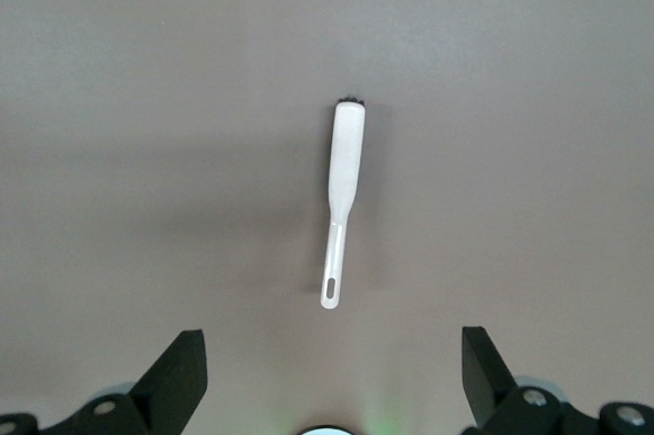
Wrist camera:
- camera-to-brush seen at column 340, row 200 distance: 60.4 cm
